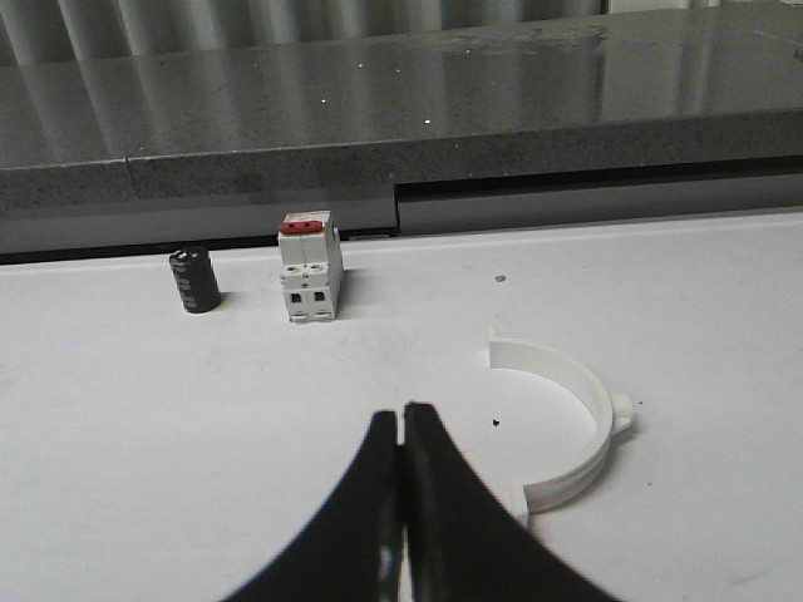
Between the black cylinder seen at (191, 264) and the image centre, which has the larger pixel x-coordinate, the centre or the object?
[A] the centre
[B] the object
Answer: [A]
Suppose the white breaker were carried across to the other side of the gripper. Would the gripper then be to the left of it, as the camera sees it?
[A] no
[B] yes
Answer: [B]
